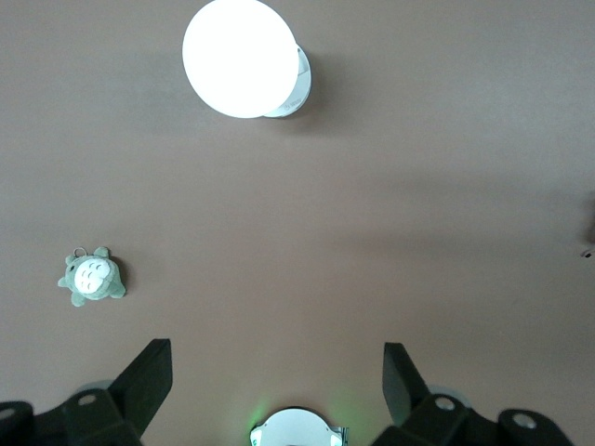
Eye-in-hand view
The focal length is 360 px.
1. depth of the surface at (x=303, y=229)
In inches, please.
25.0 inches
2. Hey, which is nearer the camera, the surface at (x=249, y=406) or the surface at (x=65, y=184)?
the surface at (x=65, y=184)
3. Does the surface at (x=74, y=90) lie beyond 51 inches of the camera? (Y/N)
N
